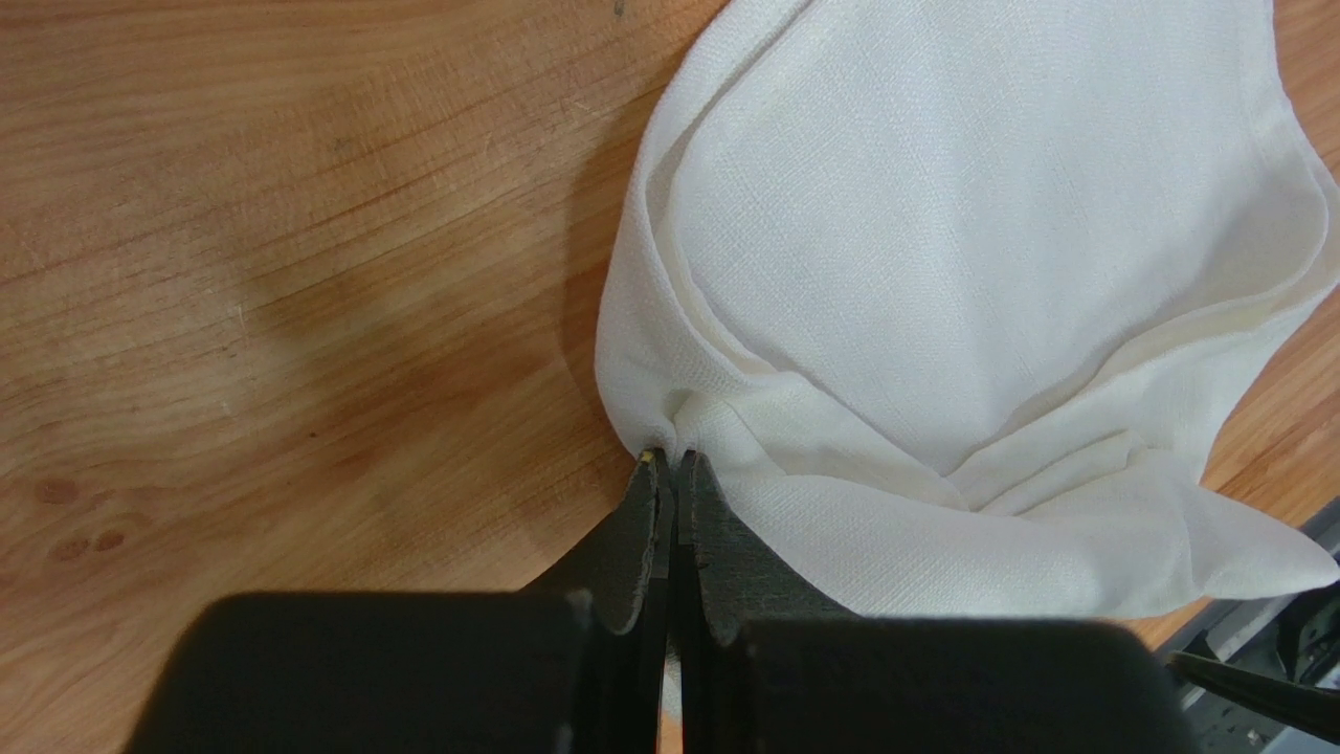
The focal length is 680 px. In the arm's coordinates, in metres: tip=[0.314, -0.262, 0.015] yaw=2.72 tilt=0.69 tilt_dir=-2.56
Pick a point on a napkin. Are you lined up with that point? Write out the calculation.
Napkin: pixel (976, 237)
Going straight down, the gripper lands at: (664, 458)
Offset right in the picture ~ 0.087 m
Offset up in the picture ~ 0.047 m
Picture right, in the arm's axes = (cos(yaw), sin(yaw)) = (cos(2.72), sin(2.72)) = (-0.912, 0.409)
Picture up, in the arm's axes = (-sin(yaw), cos(yaw)) = (-0.409, -0.912)
Move = offset right * picture right + offset up * picture up = 0.087 * (-0.912, 0.409) + 0.047 * (-0.409, -0.912) = (-0.099, -0.007) m
Goal = tip + move = (0.314, -0.262) + (-0.099, -0.007) = (0.215, -0.269) m
Distance to move = sqrt((-0.099)**2 + (-0.007)**2) = 0.099 m
Lined up (within 0.02 m)? 0.099 >= 0.02, so no
